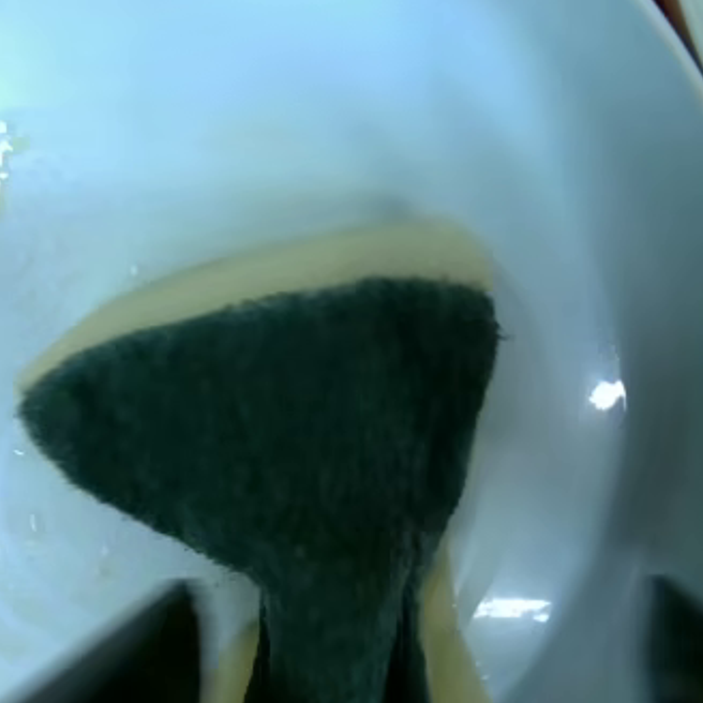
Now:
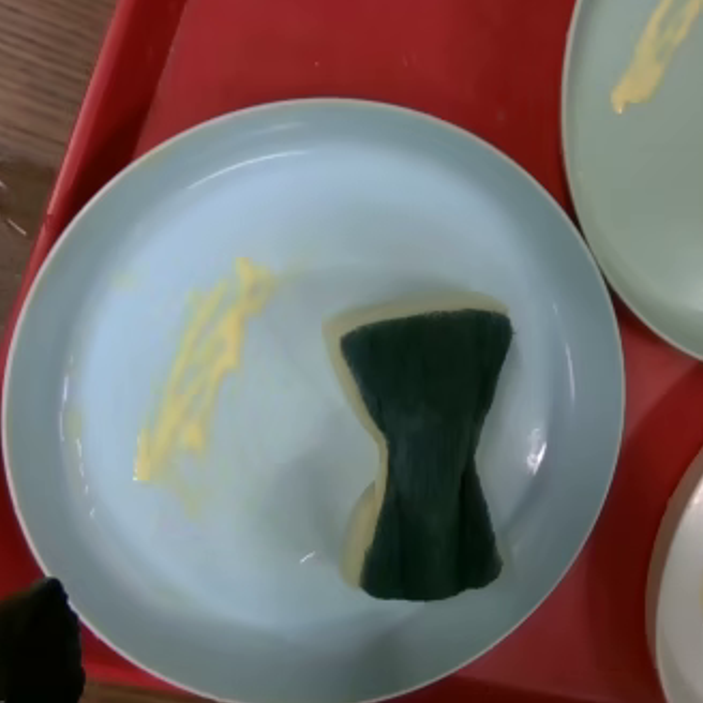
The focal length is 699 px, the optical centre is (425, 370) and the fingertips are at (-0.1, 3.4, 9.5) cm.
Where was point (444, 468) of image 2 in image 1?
[352, 654]
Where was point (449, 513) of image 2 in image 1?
out of view
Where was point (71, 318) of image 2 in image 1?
out of view
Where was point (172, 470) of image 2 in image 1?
out of view
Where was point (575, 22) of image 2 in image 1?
out of view
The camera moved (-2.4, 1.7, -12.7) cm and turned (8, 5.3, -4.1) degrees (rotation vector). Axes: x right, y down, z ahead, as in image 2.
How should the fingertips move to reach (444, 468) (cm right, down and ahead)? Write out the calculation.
In image 1: (352, 654)
Lens distortion: small
Corrected for the turn = (352, 654) rotated by (-8, -5.3, 4.1) degrees = (252, 772)
Parallax in y = 772 - 468 = 304 px
Pixels from centre = 772 - 370 = 402 px
Depth = (focal length * move down - pixels from centre * move ahead) / parallax = (699 * 1.7 - 402 * (-12.7)) / 304 = (1188.3 - (-5105.4)) / 304 = 6293.7 / 304 = 20.7 cm
Right of the camera = (x - centre x) * depth / focal length = (444 - 425) * 20.7 / 699 = 0.6 cm
Down from the camera = (y - centre y) * depth / focal length = (468 - 370) * 20.7 / 699 = 2.9 cm
From the fingertips = (right, down, depth) - fingertips = (0.6, 2.9, 20.7) - (-0.1, 3.4, 9.5) = (0.7, -0.5, 11.2) cm
Between the fingers? no
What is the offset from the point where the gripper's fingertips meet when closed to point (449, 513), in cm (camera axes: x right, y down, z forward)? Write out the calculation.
In image 1: out of view, so can't triangulate
Depth by eye ~ 20.4 cm
Right of the camera = (x - centre x) * depth / focal length = (449 - 425) * 20.4 / 699 = 0.7 cm
Down from the camera = (y - centre y) * depth / focal length = (513 - 370) * 20.4 / 699 = 4.2 cm
From the fingertips = (right, down, depth) - fingertips = (0.7, 4.2, 20.4) - (-0.1, 3.4, 9.5) = (0.8, 0.8, 10.9) cm
Between the fingers? no
